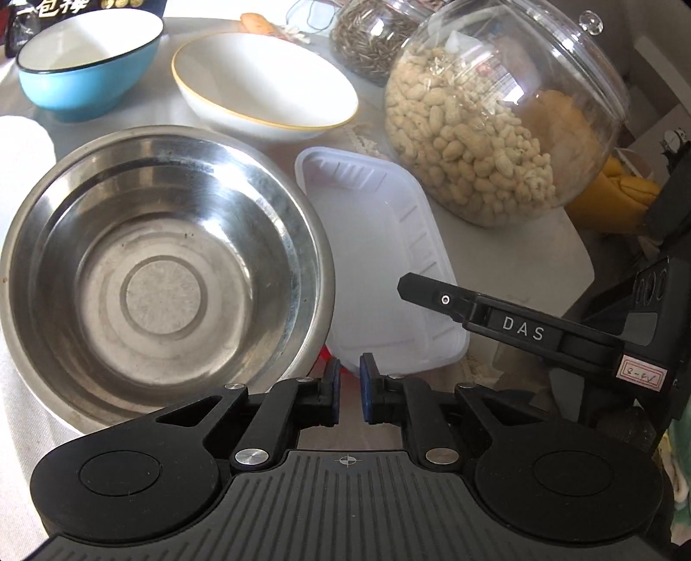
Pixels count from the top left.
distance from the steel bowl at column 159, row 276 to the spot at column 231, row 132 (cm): 10
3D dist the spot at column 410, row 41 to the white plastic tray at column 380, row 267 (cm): 26
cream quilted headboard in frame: False
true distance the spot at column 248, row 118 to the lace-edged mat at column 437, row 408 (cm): No lace-edged mat in this image
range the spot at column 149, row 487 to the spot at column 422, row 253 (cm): 25
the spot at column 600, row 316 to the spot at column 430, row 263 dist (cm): 156
